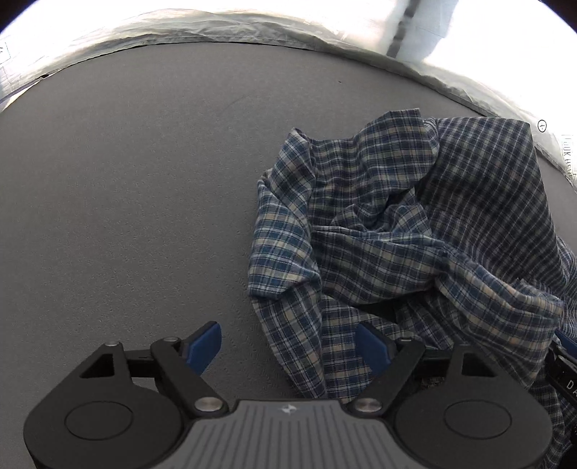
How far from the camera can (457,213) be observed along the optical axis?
0.645 ft

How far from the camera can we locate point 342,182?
0.19m

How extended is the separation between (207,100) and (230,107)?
30 mm

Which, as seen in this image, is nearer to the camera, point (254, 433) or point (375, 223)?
point (254, 433)

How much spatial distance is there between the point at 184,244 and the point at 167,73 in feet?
0.79

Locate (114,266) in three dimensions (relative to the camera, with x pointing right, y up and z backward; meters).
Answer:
(-0.118, -0.004, -0.159)

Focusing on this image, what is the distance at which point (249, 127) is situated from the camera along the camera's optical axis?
0.705 ft

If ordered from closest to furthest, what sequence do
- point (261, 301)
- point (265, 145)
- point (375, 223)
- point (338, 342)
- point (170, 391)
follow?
1. point (170, 391)
2. point (261, 301)
3. point (338, 342)
4. point (375, 223)
5. point (265, 145)

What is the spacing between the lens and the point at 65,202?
17.1 cm

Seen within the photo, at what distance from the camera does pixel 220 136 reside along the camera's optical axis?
8.17 inches

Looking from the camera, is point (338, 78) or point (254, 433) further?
point (338, 78)

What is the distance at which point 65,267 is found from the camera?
0.15 m

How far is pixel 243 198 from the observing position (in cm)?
18.7

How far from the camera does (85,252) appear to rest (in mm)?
160

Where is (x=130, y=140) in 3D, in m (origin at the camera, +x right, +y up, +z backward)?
(-0.144, 0.112, -0.200)

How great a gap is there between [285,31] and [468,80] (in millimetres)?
285

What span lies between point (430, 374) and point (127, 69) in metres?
0.43
